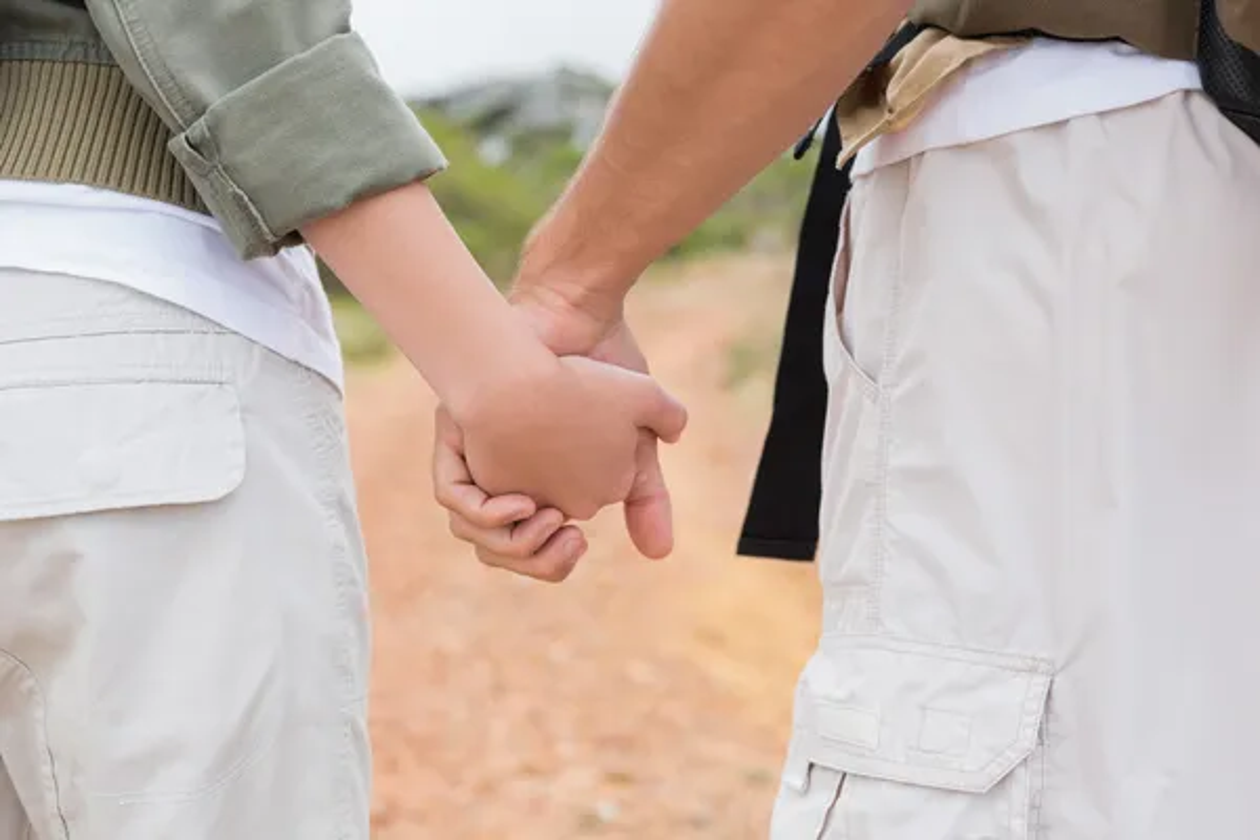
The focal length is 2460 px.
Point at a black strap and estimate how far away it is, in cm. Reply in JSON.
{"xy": [803, 366], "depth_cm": 154.5}
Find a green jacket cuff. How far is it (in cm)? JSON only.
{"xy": [303, 145], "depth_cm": 129.9}
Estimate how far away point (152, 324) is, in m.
1.291
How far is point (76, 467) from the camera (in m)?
1.260
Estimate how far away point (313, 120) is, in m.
1.296
